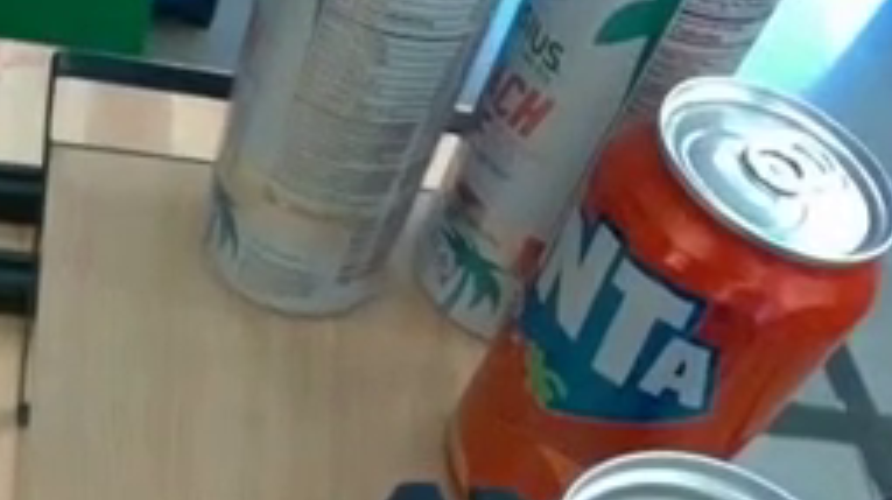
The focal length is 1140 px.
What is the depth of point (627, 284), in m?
0.229
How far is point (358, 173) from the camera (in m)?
0.287
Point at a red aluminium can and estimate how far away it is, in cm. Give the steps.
Pixel: (701, 291)
Edges: (551, 245), (794, 391)
Apparent span = sqrt((794 - 551)^2 + (391 - 245)^2) = 283 px
True span ≈ 6.0 cm
Depth = focal length * true span / apparent span = 1140 * 6.0 / 283 = 24.2 cm
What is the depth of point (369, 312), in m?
0.341
